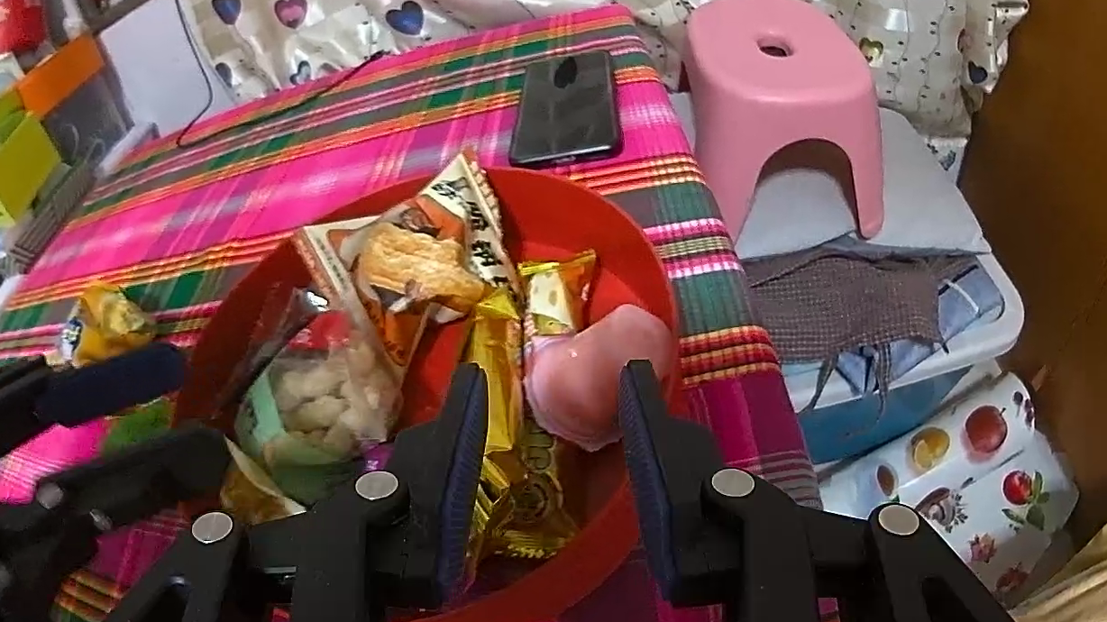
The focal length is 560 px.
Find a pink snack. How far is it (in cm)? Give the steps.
Position in the image: (598, 370)
Edges: (530, 409), (679, 348)
Size in the image = sqrt((679 - 530)^2 + (409 - 348)^2) = 161 px
Real size ≈ 5.2 cm
Depth = focal length * real size / size in the image = 560 * 5.2 / 161 = 18.1 cm
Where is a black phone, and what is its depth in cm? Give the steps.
Position in the image: (565, 107)
Edges: (517, 115), (617, 103)
Size in the image = sqrt((617 - 517)^2 + (115 - 103)^2) = 101 px
Real size ≈ 7.6 cm
Depth = focal length * real size / size in the image = 560 * 7.6 / 101 = 42.1 cm
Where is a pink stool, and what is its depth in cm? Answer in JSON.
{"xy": [782, 78], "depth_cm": 49.2}
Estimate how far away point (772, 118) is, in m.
0.485
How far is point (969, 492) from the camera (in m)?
0.621
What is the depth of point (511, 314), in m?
0.219
